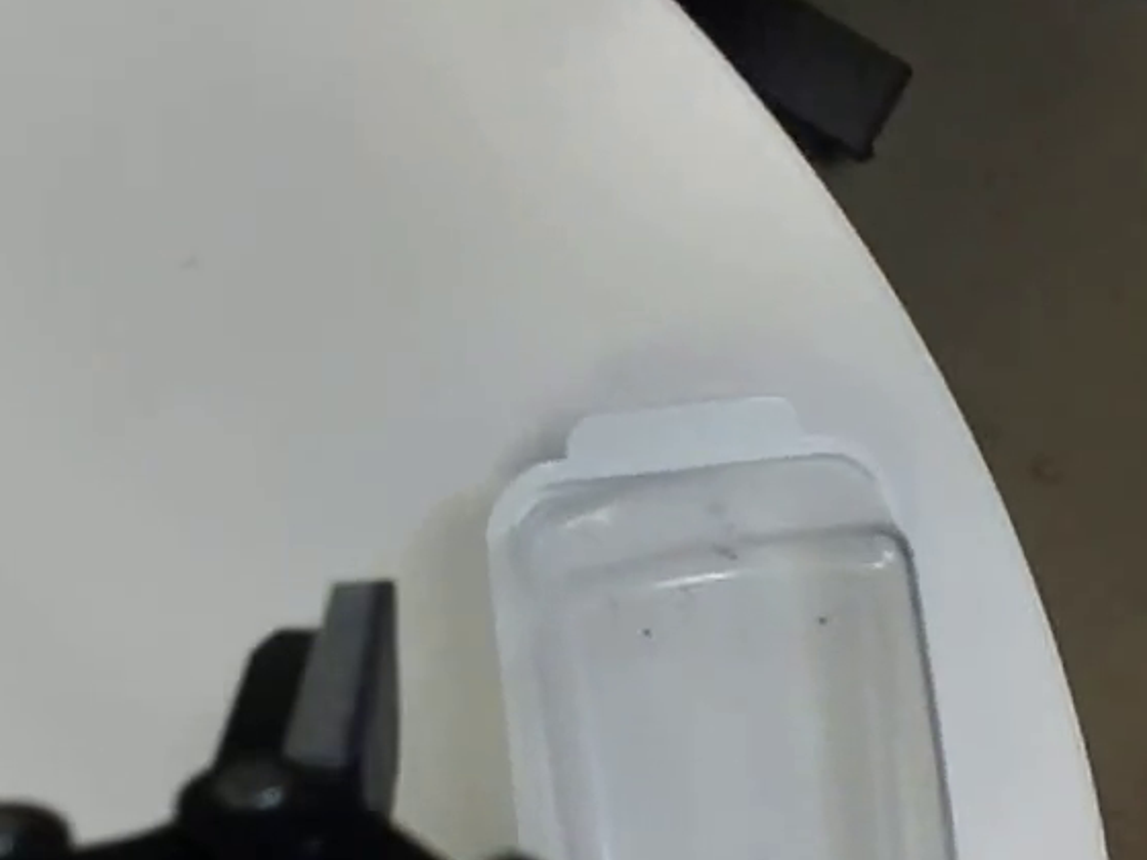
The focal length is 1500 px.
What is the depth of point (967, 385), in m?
1.193
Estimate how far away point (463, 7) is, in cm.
37.2
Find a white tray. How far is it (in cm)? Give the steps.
Pixel: (736, 715)
Endpoints: (507, 726), (928, 676)
Apparent size = √((928 − 507)² + (726 − 676)²) = 424 px
Physical size ≈ 11.0 cm
Distance from the camera = focal length × physical size ÷ apparent size = 1500 × 11.0 ÷ 424 = 38.9 cm
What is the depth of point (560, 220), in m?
0.379
